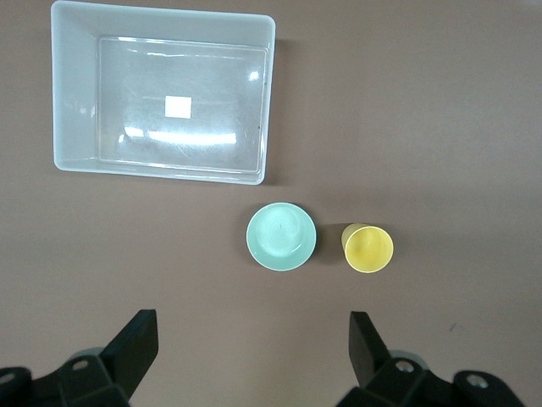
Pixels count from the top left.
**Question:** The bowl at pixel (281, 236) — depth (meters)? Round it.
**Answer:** 0.61 meters

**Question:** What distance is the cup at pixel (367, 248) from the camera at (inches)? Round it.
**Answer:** 23 inches

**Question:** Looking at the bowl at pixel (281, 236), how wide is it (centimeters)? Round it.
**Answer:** 12 centimeters

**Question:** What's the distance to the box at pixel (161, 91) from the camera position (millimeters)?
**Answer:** 572 millimeters

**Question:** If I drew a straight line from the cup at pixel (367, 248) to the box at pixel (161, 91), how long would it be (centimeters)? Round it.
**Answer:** 46 centimeters

